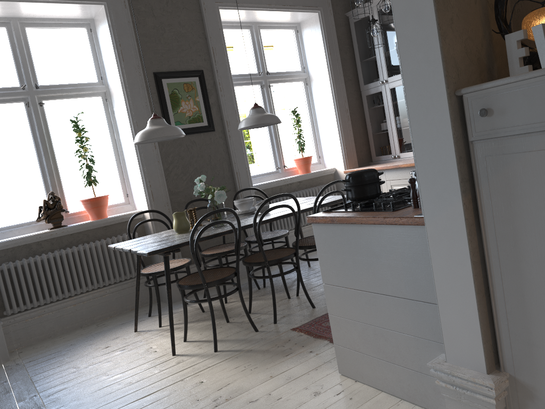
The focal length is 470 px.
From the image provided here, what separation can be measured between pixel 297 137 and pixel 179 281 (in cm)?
300

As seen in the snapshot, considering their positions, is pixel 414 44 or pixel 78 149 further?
pixel 78 149

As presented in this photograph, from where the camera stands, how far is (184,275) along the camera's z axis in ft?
14.8

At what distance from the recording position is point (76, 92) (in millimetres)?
4385

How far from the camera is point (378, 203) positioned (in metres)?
2.40

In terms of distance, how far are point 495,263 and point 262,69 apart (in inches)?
177

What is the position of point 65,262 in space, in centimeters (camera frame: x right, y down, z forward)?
(-196, 50, 406)

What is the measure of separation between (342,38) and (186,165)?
8.76 feet

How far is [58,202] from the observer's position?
13.6 feet

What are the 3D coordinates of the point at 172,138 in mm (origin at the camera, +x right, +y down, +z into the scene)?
(-941, -513, 3677)

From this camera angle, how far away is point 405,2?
1.62 metres

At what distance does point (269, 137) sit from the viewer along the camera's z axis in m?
5.67

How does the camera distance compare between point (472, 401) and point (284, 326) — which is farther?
point (284, 326)

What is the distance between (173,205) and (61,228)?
3.24ft

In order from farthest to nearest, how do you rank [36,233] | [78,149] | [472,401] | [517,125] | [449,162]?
[78,149]
[36,233]
[472,401]
[449,162]
[517,125]

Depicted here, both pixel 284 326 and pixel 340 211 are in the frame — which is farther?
pixel 284 326

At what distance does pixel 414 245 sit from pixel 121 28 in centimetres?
356

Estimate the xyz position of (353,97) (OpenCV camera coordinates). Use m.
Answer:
(0.77, -1.35, 5.96)

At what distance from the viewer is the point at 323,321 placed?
10.7ft

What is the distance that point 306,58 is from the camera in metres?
5.96

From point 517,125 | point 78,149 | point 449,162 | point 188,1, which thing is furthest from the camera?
point 188,1

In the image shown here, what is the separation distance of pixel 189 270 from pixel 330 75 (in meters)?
3.06

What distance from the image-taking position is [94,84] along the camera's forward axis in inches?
177
